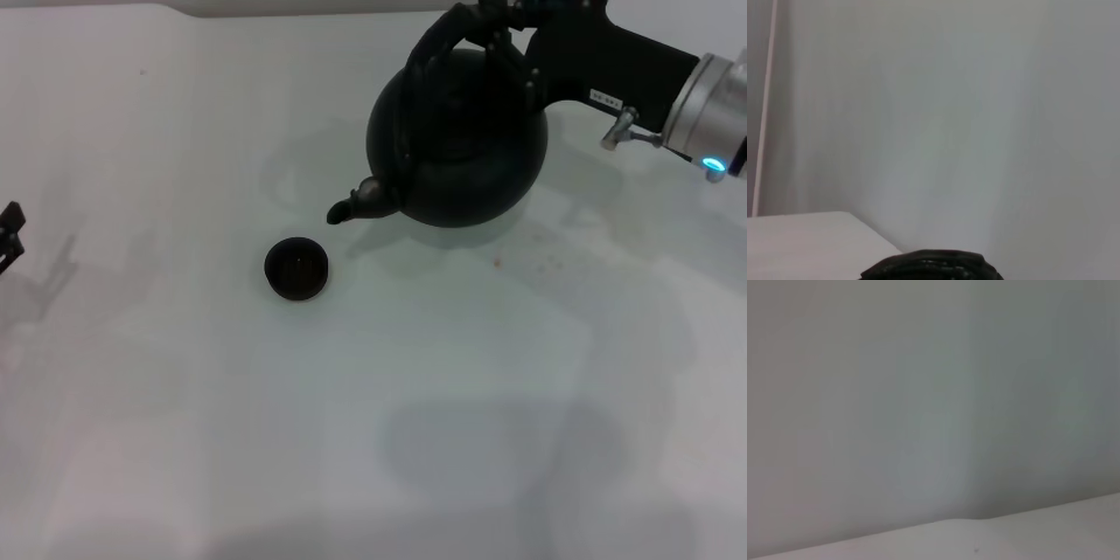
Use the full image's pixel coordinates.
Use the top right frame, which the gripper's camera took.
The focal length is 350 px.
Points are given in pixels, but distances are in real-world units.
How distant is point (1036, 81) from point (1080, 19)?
8.9 cm

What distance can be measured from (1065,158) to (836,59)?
0.716m

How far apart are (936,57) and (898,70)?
0.121 m

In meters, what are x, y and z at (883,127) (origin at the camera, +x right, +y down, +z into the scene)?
(-0.116, -0.029, 0.757)

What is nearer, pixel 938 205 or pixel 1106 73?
pixel 1106 73

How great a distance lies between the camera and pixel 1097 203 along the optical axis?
400 mm

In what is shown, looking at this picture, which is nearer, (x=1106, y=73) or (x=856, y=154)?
(x=1106, y=73)

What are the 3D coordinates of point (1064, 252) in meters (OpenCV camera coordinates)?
(0.152, 0.135, 0.428)

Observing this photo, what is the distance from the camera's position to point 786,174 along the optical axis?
48.30 inches

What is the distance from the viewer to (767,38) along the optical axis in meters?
1.405

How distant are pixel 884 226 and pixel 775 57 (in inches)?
38.03

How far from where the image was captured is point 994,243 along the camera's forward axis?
1.670ft

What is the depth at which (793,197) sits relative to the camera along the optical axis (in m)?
1.163

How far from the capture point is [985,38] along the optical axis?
54.2 cm

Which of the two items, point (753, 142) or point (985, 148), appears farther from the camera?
point (753, 142)

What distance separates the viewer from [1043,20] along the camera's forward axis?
1.526 feet

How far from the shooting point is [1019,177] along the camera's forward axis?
1.581 ft

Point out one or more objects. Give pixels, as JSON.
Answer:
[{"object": "teapot", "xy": [931, 268]}]
